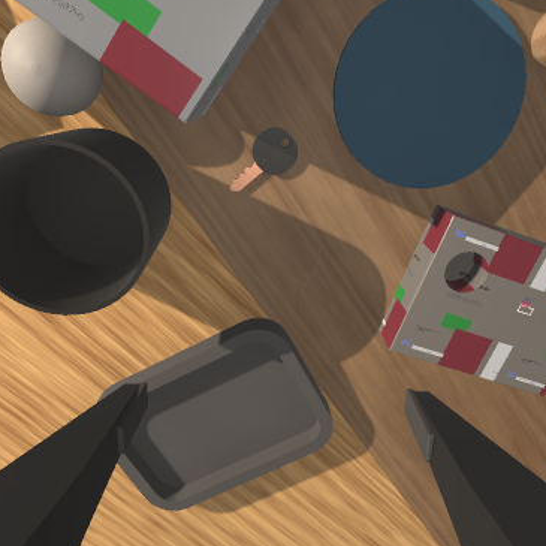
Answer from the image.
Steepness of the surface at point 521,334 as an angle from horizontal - 0 degrees
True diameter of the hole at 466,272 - 0.02 metres
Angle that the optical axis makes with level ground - 69 degrees
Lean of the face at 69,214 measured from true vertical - 90 degrees
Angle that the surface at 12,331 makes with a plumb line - 90 degrees
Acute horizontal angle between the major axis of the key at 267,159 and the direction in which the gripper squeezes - 61 degrees
